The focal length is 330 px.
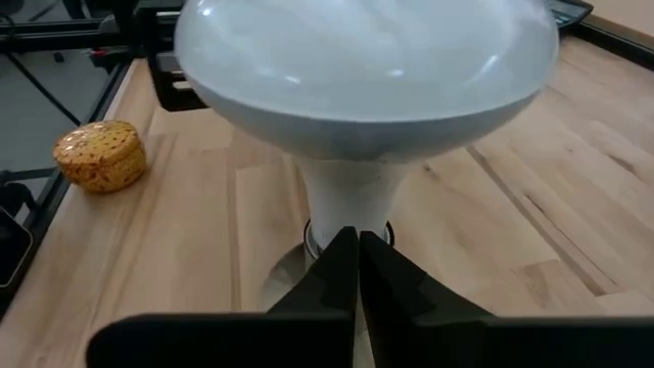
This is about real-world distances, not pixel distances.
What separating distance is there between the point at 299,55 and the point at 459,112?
1.37 inches

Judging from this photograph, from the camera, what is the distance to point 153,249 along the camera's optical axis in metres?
0.184

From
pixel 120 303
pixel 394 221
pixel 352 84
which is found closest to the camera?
pixel 352 84

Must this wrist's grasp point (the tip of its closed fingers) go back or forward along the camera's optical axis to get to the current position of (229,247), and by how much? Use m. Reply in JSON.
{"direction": "forward", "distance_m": 0.076}

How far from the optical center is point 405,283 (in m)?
0.070

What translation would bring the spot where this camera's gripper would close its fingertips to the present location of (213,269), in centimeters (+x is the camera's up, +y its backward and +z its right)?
(-2.7, -6.6, -7.3)

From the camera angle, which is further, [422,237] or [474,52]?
[422,237]

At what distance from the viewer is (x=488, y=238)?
0.627ft

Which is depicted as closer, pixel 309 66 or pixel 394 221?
pixel 309 66

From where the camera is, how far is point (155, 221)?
19.8 cm

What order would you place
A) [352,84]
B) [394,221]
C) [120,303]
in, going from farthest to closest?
[394,221] → [120,303] → [352,84]

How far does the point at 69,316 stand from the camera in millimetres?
158

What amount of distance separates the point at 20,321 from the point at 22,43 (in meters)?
0.309

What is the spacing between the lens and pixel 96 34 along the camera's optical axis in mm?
337

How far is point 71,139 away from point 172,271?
11.2 cm

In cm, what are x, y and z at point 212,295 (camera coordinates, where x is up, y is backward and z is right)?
(-5.6, -16.5, -5.9)

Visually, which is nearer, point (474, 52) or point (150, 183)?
point (474, 52)

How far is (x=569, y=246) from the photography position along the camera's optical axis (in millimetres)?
187

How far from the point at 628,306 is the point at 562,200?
0.070 m

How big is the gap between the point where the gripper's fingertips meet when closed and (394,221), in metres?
0.096

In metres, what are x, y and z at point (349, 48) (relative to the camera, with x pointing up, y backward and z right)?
(0.028, -0.069, 0.004)

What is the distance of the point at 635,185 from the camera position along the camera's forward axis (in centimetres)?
22.1

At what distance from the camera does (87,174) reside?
19.6 cm

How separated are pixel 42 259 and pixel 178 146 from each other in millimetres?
106

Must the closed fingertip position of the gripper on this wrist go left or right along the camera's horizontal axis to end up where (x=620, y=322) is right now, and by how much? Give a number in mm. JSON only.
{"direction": "right", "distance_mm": 21}

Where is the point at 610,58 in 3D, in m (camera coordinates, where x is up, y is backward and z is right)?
(0.135, -0.353, 0.302)
